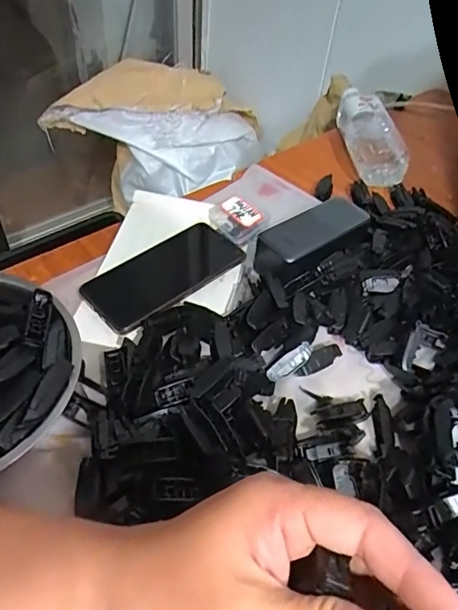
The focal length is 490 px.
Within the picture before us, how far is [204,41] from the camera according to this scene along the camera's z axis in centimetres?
118.2

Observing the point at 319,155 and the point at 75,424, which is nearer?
the point at 75,424

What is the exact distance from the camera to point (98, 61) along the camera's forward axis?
52.74 inches

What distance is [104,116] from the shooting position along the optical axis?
1058 mm

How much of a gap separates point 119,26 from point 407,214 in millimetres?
1002

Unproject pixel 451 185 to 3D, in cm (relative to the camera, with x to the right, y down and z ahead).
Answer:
(30.0, -16.2, 65.9)

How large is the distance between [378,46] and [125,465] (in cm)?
107.6

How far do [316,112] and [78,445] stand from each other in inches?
28.73

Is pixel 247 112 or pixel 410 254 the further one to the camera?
pixel 247 112

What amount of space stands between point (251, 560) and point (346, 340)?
336 millimetres

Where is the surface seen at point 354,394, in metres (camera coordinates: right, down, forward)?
(0.114, 0.081, 0.442)

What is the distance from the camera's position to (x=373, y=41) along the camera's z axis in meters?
1.054

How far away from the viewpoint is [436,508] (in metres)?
0.338

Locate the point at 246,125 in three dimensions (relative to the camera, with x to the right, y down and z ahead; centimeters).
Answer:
(4.0, -42.1, 114.4)

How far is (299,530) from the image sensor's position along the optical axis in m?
0.169

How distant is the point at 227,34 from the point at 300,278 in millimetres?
862

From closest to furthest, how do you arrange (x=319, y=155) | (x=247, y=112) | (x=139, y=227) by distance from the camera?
(x=139, y=227), (x=319, y=155), (x=247, y=112)

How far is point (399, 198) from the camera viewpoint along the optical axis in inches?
24.64

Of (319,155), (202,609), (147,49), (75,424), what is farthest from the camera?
(147,49)

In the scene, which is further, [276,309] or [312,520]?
[276,309]

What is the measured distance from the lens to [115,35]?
48.51 inches

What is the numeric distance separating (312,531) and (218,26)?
1.211 meters

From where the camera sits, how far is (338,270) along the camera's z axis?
0.507 meters
